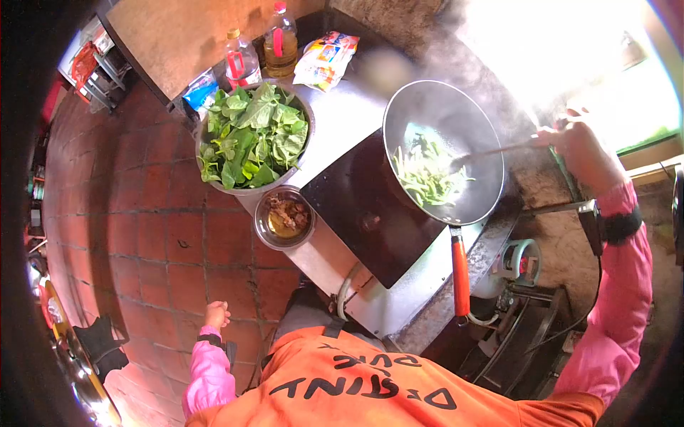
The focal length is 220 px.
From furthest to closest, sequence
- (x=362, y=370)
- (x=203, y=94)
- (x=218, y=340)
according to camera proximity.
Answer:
(x=203, y=94) → (x=218, y=340) → (x=362, y=370)

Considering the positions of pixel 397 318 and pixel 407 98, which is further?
pixel 397 318

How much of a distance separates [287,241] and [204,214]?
3.293 feet

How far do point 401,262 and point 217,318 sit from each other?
515 millimetres

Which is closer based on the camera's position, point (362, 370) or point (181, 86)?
point (362, 370)

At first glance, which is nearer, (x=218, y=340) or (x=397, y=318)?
(x=218, y=340)

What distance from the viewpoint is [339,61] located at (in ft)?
1.67

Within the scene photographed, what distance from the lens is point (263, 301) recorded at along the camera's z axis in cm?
117.1

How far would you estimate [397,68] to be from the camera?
0.58 meters

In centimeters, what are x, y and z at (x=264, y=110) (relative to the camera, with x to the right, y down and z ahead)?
(-24.1, -27.3, 48.0)

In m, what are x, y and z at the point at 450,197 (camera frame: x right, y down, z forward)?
(0.224, -0.045, 0.497)

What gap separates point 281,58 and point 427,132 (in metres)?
0.52

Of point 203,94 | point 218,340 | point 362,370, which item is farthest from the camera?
point 203,94

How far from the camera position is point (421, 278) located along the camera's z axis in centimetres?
68.1

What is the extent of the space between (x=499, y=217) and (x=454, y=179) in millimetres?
358

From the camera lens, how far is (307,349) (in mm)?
267

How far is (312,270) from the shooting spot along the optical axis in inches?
23.28

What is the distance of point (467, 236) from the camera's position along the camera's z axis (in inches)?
30.24

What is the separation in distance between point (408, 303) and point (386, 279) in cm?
17.7

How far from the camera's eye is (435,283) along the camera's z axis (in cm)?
68.4

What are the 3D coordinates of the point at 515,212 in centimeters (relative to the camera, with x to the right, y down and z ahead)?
(59.3, -1.4, 67.4)

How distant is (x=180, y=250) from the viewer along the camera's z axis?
1.14m

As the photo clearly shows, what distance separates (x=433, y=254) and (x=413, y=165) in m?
0.34
